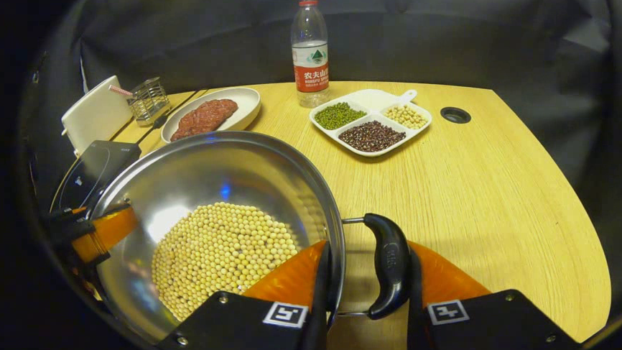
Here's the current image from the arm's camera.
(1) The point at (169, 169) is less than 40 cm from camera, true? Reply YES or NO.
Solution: YES.
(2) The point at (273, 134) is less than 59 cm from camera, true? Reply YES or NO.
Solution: YES.
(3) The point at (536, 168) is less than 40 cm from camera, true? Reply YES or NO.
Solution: YES.
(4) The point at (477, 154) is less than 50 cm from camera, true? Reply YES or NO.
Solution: YES.
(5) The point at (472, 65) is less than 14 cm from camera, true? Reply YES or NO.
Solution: NO.
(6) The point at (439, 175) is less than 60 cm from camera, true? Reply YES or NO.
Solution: YES.
